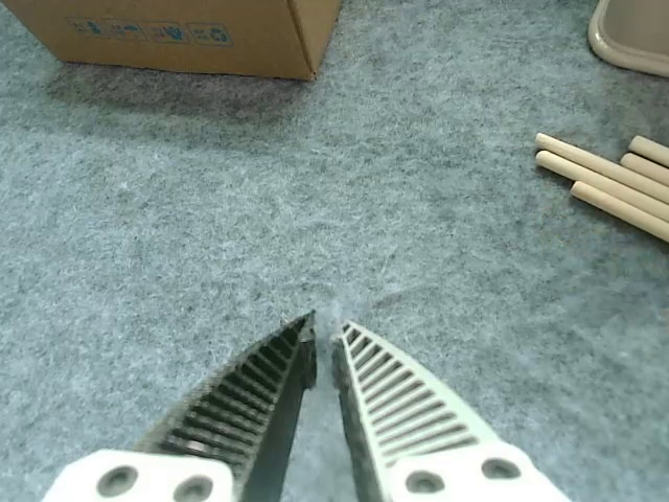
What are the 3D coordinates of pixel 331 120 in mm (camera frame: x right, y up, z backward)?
(0, 54, -201)

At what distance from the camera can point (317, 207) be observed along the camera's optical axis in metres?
0.18

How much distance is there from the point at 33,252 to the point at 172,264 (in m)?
0.07

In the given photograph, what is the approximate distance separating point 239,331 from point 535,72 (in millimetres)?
156

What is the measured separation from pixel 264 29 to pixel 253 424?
0.510ft

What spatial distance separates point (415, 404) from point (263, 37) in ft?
0.52

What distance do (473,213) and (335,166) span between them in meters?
0.06

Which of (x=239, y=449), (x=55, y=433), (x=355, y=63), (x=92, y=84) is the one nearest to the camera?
(x=239, y=449)

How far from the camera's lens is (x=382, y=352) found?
113 millimetres

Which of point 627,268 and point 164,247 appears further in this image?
point 164,247

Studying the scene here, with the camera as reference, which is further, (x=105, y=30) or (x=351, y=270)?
(x=105, y=30)

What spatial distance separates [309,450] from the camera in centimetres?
14.8

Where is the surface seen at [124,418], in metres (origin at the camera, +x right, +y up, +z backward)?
(-0.072, -0.059, -0.165)

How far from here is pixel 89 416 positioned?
167mm

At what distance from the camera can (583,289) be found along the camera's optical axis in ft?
0.52

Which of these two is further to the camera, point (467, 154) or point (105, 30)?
point (105, 30)

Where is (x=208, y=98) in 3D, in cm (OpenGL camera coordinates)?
(-5.7, 6.8, -21.8)

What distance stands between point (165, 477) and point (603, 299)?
0.14m

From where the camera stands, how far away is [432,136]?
189mm

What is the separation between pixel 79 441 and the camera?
0.538ft

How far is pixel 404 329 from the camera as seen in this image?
0.16m

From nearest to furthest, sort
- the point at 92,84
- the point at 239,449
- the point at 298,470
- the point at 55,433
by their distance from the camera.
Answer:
the point at 239,449 < the point at 298,470 < the point at 55,433 < the point at 92,84

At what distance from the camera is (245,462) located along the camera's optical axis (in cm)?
8.0
